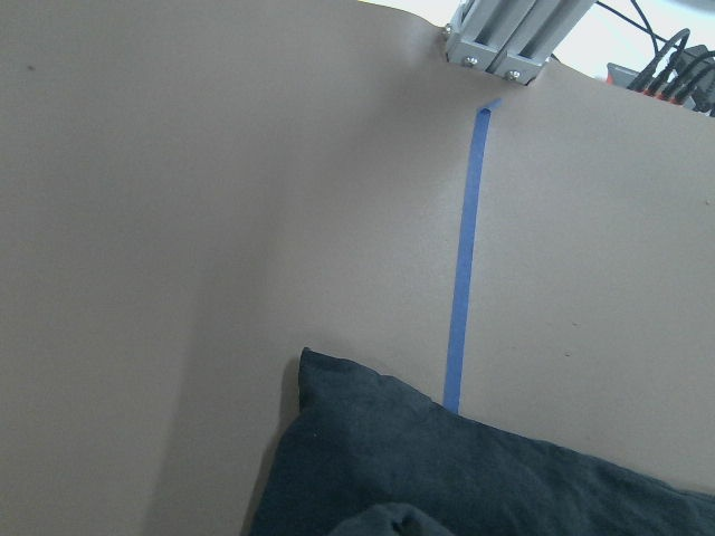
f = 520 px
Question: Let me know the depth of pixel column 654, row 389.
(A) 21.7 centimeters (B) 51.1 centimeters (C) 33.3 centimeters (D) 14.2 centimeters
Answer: (C) 33.3 centimeters

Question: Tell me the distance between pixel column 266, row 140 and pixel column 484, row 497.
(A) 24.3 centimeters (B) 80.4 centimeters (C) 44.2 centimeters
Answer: (A) 24.3 centimeters

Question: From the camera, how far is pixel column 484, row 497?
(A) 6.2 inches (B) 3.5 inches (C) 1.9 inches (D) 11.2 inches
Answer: (D) 11.2 inches

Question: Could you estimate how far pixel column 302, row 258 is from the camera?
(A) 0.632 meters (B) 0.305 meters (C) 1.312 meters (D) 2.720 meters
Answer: (B) 0.305 meters

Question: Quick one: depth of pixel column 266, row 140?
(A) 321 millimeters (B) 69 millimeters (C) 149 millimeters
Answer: (A) 321 millimeters

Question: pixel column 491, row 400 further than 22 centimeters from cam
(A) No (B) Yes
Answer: (B) Yes

